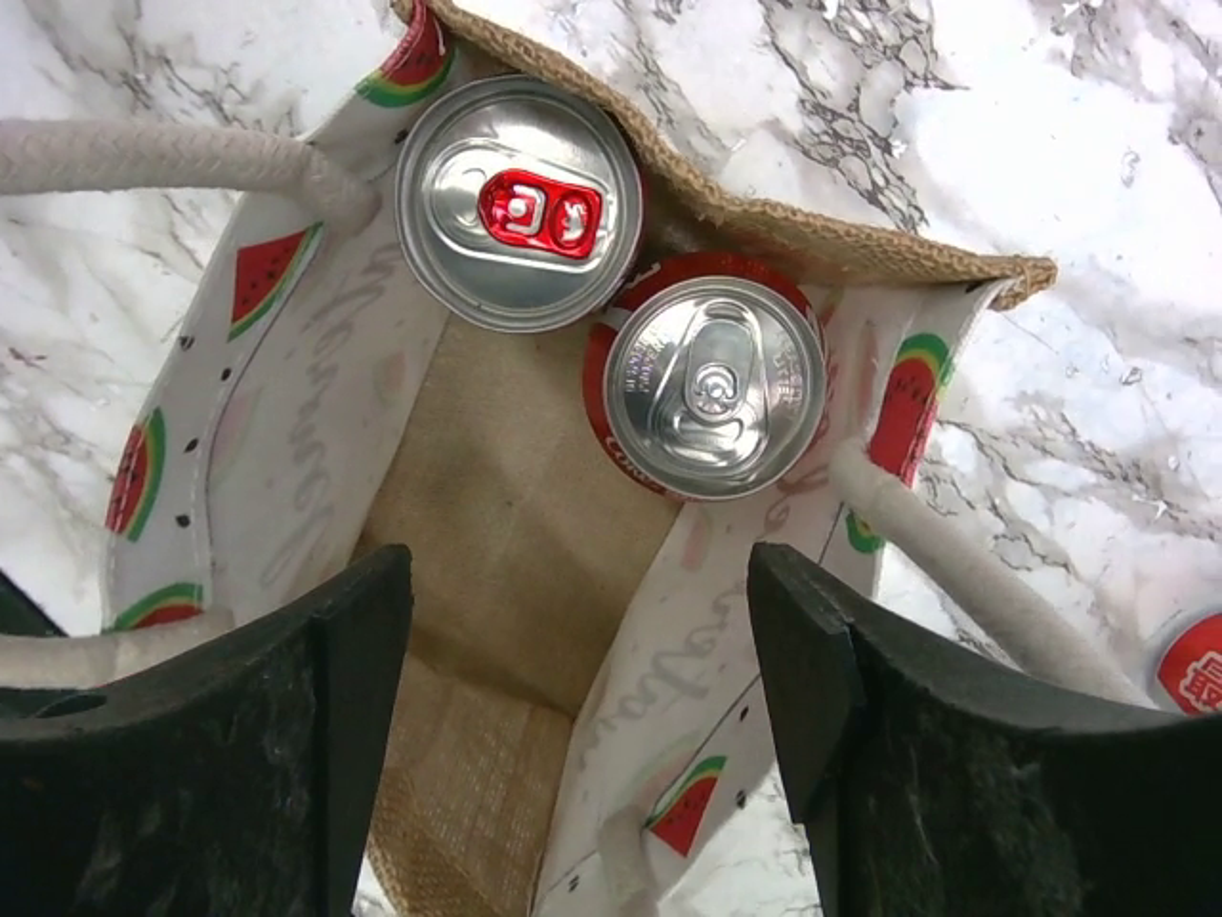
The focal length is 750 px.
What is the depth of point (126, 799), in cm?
5.9
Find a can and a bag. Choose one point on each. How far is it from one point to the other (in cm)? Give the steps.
Can: at (520, 195), depth: about 15.3 cm
Bag: at (243, 505), depth: about 19.1 cm
Difference across the image: about 10.0 cm
Depth difference = 19.1 - 15.3 = 3.8 cm
Straight-line distance = sqrt(difference across the image^2 + depth difference^2) = sqrt(10.0^2 + 3.8^2) = 10.7 cm
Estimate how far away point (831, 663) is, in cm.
9.8
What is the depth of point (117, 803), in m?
0.058
